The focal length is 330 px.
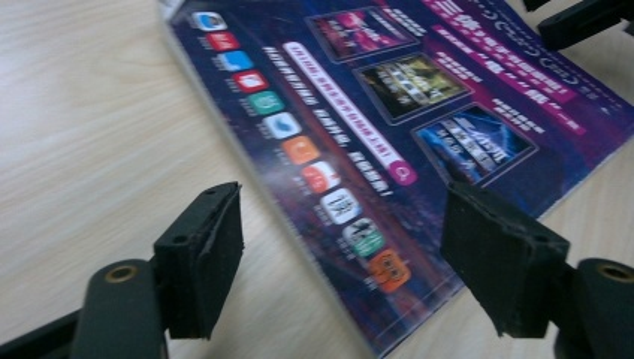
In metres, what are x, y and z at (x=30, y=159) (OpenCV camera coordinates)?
(-0.107, -0.008, 0.120)

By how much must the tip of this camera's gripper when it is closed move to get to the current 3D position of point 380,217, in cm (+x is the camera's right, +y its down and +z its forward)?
(1.6, 0.8, 1.8)

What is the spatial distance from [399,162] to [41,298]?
0.457ft

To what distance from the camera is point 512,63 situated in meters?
0.218

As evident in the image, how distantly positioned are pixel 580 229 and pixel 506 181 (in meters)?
0.047

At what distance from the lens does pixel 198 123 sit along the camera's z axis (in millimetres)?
146

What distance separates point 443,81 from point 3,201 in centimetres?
20.8

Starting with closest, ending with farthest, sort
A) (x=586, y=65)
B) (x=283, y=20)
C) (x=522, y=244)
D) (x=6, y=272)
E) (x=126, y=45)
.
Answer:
(x=522, y=244) < (x=6, y=272) < (x=126, y=45) < (x=283, y=20) < (x=586, y=65)

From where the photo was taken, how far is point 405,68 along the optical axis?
7.44 inches

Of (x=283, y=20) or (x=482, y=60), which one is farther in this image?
(x=482, y=60)

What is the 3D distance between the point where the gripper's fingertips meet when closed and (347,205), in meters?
0.018

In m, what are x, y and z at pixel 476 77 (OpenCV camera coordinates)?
(0.098, -0.064, 0.200)

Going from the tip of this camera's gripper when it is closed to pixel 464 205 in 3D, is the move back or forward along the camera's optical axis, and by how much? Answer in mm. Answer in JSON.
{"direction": "back", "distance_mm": 30}

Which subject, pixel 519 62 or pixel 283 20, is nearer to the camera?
pixel 283 20

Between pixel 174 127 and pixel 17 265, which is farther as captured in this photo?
pixel 174 127

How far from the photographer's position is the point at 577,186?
17.8cm

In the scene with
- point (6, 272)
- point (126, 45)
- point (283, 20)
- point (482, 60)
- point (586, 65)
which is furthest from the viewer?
point (586, 65)

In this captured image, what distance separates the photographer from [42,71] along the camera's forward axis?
0.468 feet

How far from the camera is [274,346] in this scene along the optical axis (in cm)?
10.5

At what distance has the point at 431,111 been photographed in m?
0.173

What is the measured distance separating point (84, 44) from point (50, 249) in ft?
0.347

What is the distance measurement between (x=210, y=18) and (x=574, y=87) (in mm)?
238

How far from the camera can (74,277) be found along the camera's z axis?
0.337ft

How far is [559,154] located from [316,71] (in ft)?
0.463

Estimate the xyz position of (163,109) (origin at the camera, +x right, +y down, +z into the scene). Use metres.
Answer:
(-0.069, -0.032, 0.146)

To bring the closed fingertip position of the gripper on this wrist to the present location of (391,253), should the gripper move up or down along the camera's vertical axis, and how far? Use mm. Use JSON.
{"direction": "down", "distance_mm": 21}

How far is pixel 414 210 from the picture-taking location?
135 mm
